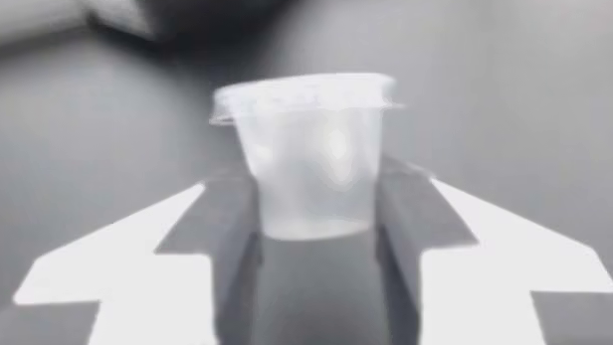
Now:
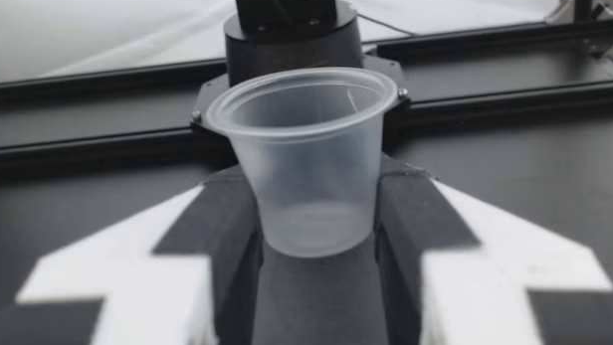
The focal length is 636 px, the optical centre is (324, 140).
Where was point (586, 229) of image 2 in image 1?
[513, 97]
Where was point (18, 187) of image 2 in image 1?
out of view
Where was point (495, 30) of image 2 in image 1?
out of view
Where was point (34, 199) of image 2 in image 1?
out of view
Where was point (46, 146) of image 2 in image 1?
out of view
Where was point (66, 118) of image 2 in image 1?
out of view
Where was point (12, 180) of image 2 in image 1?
out of view
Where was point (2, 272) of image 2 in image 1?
out of view
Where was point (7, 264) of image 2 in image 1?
out of view
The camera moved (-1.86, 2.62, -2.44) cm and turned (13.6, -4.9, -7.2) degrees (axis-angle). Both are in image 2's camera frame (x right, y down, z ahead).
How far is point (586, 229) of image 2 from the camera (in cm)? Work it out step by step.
Same point in image 1: (513, 97)
Lens distortion: small
Without the rotation = (513, 97) rotated by (-13.6, 4.9, 7.2) degrees = (572, 279)
Parallax in y = 279 - 229 = 50 px
Pixels from centre = 279 - 140 = 139 px
Depth = (focal length · move down - pixels from centre · move ahead) / parallax = (636 · 2.62 - 139 · (-2.44)) / 50 = (1666.32 - (-339.16)) / 50 = 2005.48 / 50 = 40.1 cm
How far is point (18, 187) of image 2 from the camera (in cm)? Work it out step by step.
Same point in image 1: out of view, so can't triangulate
Estimated depth ≈ 54.2 cm
